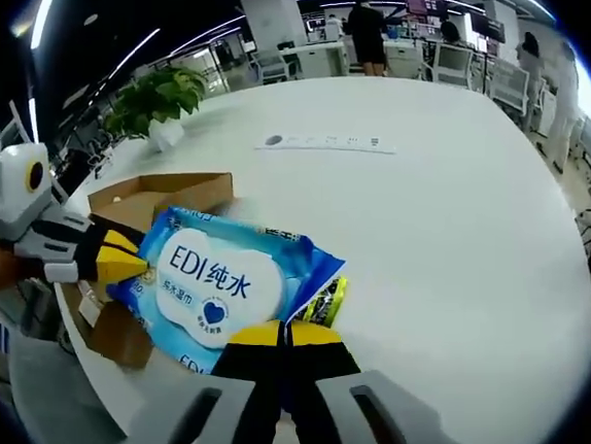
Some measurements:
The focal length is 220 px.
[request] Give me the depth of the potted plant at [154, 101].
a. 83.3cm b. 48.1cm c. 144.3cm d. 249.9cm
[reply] b. 48.1cm
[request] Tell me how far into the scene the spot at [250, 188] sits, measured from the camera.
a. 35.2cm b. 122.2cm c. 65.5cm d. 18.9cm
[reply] a. 35.2cm
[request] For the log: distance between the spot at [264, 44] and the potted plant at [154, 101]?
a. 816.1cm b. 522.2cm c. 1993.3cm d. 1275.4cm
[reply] b. 522.2cm
